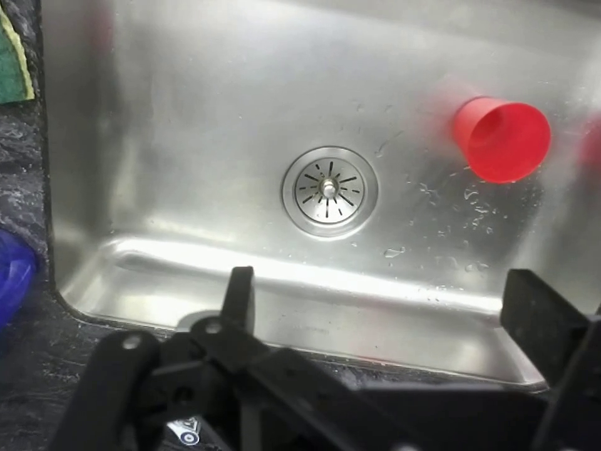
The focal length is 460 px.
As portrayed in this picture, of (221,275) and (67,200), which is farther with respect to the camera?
(221,275)

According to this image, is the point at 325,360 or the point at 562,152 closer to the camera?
the point at 325,360

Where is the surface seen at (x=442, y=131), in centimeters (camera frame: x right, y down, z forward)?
(15.9, -10.6, 51.7)

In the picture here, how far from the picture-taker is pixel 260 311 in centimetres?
53.3

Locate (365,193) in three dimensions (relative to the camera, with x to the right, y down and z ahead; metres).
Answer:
(0.078, -0.039, 0.553)

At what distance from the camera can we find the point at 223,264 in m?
0.563

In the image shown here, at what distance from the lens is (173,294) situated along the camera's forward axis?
0.522 metres

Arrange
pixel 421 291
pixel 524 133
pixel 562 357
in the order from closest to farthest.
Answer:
pixel 562 357, pixel 524 133, pixel 421 291

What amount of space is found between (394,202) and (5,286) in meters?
0.406

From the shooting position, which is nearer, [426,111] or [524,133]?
[524,133]

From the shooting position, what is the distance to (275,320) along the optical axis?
1.703ft

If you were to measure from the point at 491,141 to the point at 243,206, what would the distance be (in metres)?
0.283

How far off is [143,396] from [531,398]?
8.0 centimetres

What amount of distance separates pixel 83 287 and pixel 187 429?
0.613 ft

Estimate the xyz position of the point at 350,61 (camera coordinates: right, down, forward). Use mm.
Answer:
(53, -173, 486)

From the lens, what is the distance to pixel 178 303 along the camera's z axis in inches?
20.06

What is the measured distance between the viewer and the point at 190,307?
507mm

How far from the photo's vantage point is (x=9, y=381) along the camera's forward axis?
0.485 meters

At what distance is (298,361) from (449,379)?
1.441ft

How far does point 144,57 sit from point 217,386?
0.457 m

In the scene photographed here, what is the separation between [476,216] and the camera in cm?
55.9

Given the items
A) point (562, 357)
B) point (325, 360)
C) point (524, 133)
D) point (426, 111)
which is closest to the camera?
point (562, 357)

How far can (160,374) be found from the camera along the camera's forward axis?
4.17 inches
